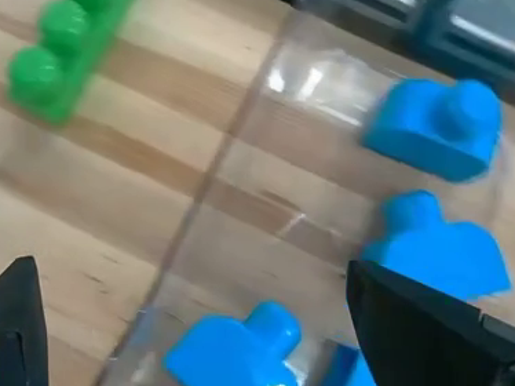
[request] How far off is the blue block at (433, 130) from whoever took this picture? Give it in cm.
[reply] 23.3cm
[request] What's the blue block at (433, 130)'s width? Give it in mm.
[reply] 62mm
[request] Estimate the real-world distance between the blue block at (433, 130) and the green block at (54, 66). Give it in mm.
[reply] 201mm
